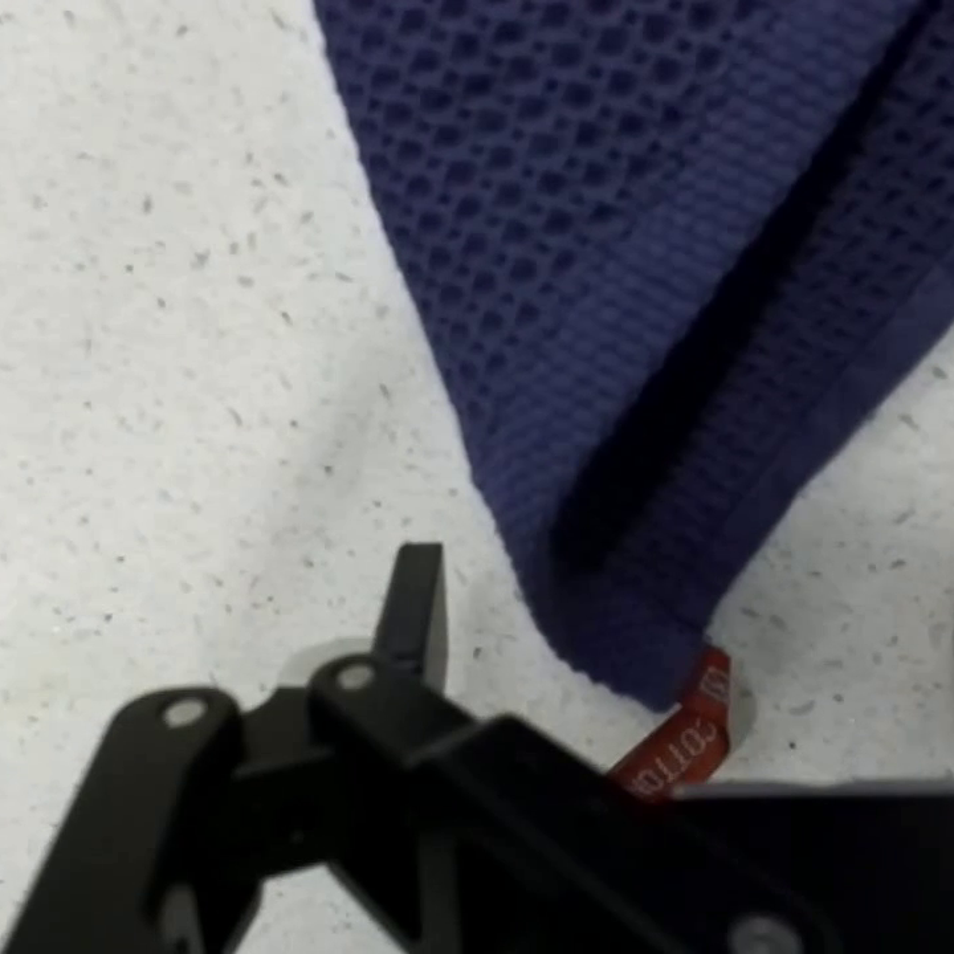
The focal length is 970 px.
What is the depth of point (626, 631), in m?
0.173
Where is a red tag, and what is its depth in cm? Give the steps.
Location: (677, 757)
Edges: (668, 716), (724, 760)
Apparent span = √((724 - 668)² + (760 - 716)²) = 71 px
Physical span ≈ 1.3 cm
Distance = focal length · physical span / apparent span = 970 · 1.3 / 71 = 17.8 cm
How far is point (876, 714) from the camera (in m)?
0.175
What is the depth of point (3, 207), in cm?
18.7
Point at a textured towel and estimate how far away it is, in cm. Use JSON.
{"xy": [712, 190], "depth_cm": 13.0}
